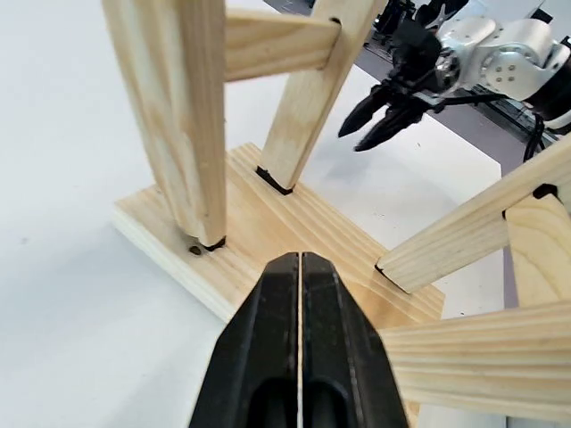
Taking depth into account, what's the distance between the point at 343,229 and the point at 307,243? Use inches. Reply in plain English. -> approx 2.0 in
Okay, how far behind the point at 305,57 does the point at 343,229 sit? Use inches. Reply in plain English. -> Around 4.3 in deeper.
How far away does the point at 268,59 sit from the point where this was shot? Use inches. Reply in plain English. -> Roughly 5.8 in from the viewpoint.
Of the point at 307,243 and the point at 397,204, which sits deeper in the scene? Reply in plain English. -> The point at 397,204 is the more distant one.
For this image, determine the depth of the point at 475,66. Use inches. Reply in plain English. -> That's 12.0 in.
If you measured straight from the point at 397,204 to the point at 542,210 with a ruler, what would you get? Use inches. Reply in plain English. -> Roughly 8.0 in.
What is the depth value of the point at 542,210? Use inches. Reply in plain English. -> The depth is 6.2 in.
